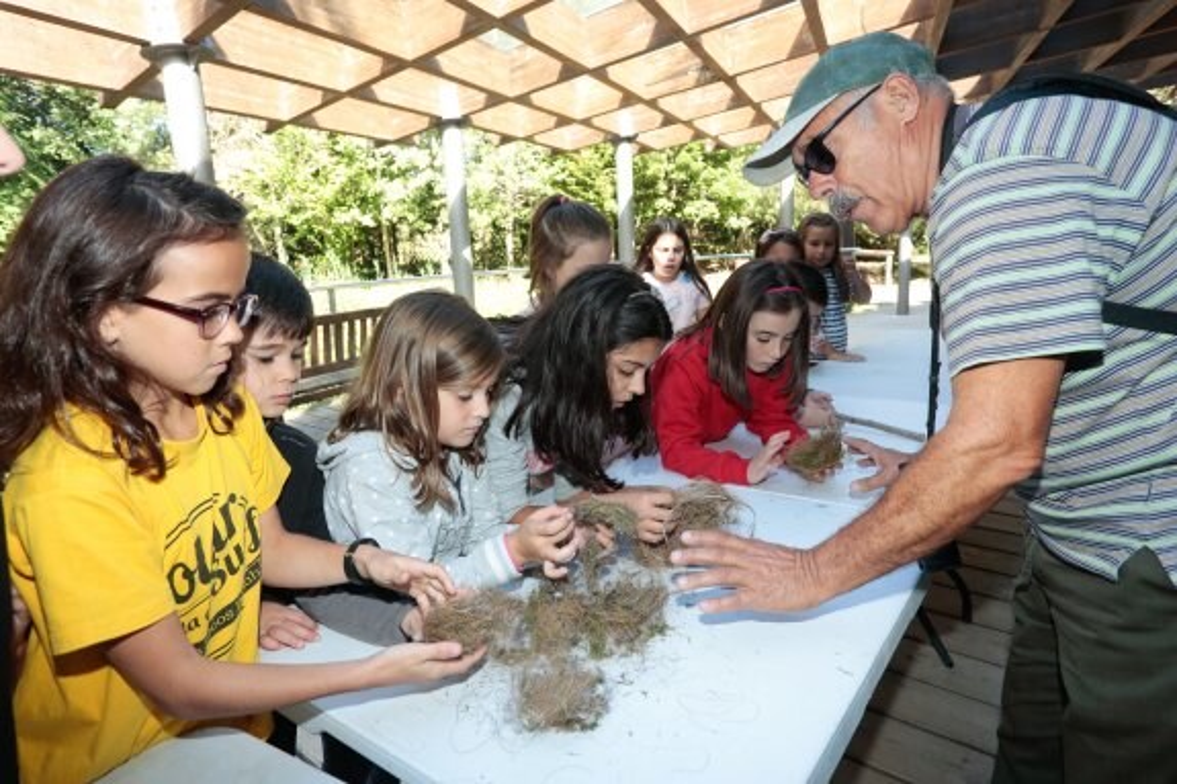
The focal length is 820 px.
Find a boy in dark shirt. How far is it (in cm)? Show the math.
Location: (295, 447)
Edges: (271, 258), (299, 647)
Size in the image = √((299 - 271)² + (647 - 258)²) = 390 px
True size ≈ 61.8 cm
Depth = focal length × true size / size in the image = 820 × 61.8 / 390 = 129.9 cm
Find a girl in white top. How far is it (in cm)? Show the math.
Location: (430, 449)
Edges: (391, 303), (467, 586)
Size in the image = √((467 - 391)² + (586 - 303)²) = 293 px
True size ≈ 43.0 cm
Depth = focal length × true size / size in the image = 820 × 43.0 / 293 = 120.3 cm
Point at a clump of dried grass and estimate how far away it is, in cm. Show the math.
Location: (594, 619)
Edges: (525, 629), (664, 606)
Size in the image = √((664 - 525)² + (629 - 606)²) = 141 px
True size ≈ 17.4 cm
Depth = focal length × true size / size in the image = 820 × 17.4 / 141 = 101.2 cm
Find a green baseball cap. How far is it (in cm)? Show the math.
Location: (830, 86)
Edges: (744, 168), (903, 37)
Size in the image = √((903 - 744)² + (168 - 37)²) = 206 px
True size ≈ 26.6 cm
Depth = focal length × true size / size in the image = 820 × 26.6 / 206 = 105.9 cm
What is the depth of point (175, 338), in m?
0.857
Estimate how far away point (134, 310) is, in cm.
84.0
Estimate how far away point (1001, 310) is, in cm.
79.2
